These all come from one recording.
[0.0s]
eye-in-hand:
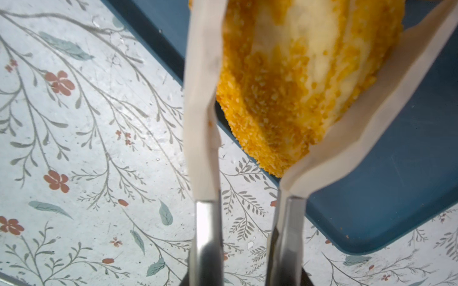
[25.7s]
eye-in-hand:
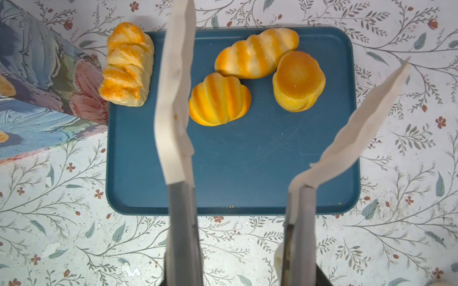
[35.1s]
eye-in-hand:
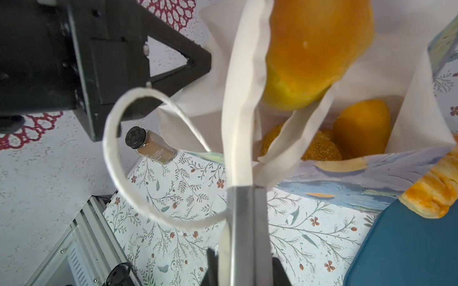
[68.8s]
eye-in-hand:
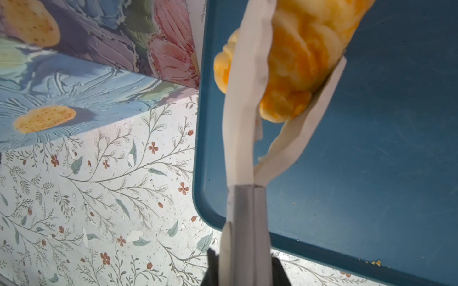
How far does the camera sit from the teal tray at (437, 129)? About 15.1 centimeters
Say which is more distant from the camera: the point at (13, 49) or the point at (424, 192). The point at (424, 192)
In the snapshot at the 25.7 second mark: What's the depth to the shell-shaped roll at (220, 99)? About 28.8 centimeters
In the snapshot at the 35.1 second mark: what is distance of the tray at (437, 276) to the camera About 24.0 centimeters
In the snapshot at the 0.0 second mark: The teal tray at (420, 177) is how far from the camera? About 17.5 centimeters
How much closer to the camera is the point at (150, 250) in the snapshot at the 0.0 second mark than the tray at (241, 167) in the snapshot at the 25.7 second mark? 11.4 centimeters
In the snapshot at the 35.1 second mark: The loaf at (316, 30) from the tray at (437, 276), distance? About 34.3 centimeters
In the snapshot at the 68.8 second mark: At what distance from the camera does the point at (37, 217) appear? About 38.6 centimeters
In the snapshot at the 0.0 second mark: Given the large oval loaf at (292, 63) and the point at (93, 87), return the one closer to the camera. The large oval loaf at (292, 63)
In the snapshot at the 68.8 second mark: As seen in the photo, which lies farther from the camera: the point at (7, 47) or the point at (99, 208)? The point at (99, 208)
